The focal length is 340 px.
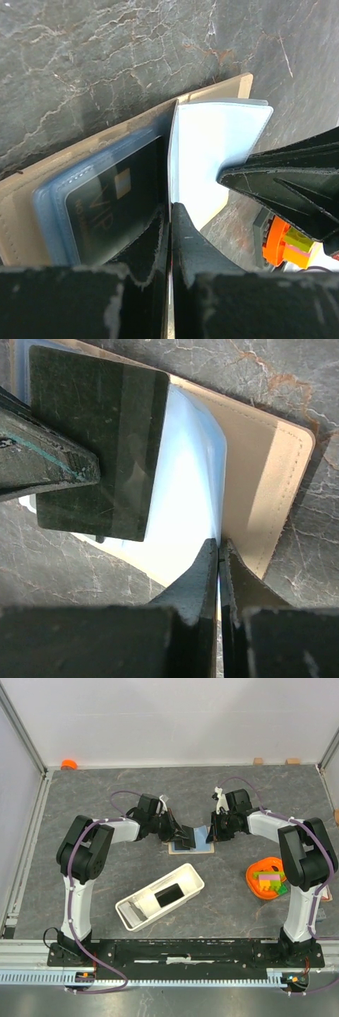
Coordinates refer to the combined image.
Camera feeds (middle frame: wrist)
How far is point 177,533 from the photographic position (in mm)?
167

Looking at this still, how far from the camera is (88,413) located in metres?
0.150

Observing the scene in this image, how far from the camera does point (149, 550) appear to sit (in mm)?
184

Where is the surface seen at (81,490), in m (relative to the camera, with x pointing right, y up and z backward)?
(-0.040, 0.009, -0.165)

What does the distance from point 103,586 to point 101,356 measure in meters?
0.133

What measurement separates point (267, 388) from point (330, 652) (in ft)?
0.361

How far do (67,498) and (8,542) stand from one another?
12.5 centimetres

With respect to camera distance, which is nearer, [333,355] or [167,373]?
[333,355]

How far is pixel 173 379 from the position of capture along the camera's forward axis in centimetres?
14.0

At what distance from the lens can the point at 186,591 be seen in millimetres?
88

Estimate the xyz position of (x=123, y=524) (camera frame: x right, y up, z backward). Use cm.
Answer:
(-2.2, -0.8, -17.4)

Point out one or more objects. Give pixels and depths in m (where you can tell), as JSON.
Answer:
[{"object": "thin clear sleeve", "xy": [186, 491]}, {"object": "flat black card", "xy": [104, 437], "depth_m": 0.154}]

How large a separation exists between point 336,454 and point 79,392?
0.106 metres

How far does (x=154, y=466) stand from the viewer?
0.520 feet

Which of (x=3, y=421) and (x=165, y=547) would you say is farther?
(x=165, y=547)

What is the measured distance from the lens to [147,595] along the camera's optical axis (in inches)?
7.80

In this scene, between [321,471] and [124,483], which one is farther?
[124,483]

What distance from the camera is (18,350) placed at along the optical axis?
0.191 meters
